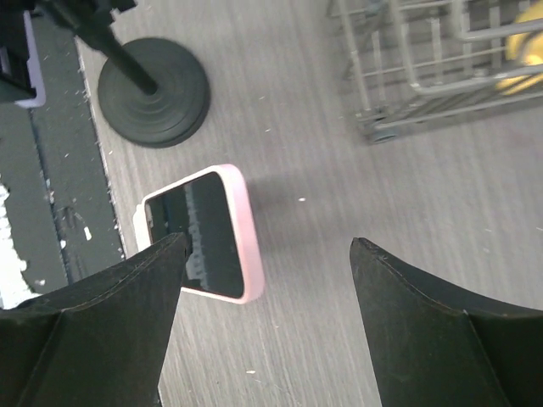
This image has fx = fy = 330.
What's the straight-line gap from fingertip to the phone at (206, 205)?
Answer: 51 mm
